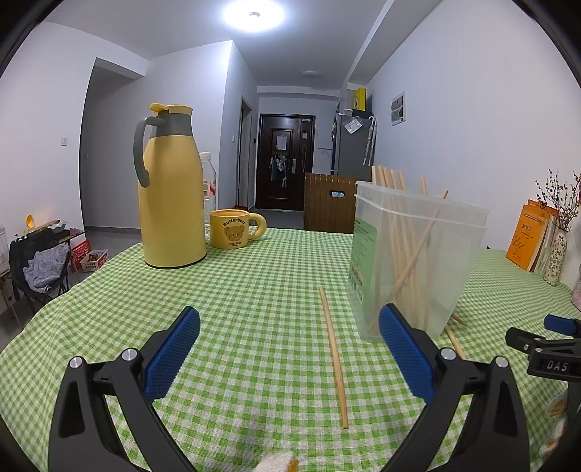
What depth does the camera see the yellow thermos jug at (170,189) at (mm)? Number only.
348
For my depth test, please say which of the bear mug at (234,232) and the dark door at (285,160) is the farther object.
dark door
i need the depth for the spot at (313,257)
I need it in mm. Number only.
489
Checking: how far is the spot at (254,136) from my camera right now (mm)? Number only.
4122
I need the actual distance from the bear mug at (234,232) to the spot at (123,212), not the on-screen one. I need it in mm. Number only.
3300
Can you tell how far the spot at (220,404) is from the camera (mm)? Number only.
153
